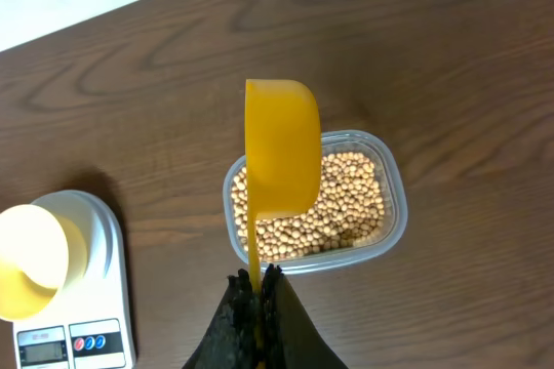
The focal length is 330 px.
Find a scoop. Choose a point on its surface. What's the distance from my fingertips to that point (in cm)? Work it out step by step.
Where the fingertips would meet: at (248, 304), depth ≈ 9.5 cm
Scoop: at (283, 124), depth ≈ 10.8 cm
Forward = object depth − fingertip depth = 10.8 − 9.5 = 1.3 cm
Right of the fingertips ≈ 1.1 cm
Down from the fingertips ≈ -5.4 cm
Total distance = √(forward² + right² + down²) = √(1.3² + 1.1² + (-5.4)²) = 5.7 cm
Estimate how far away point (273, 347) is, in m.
0.06
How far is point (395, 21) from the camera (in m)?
0.39
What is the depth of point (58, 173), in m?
0.46
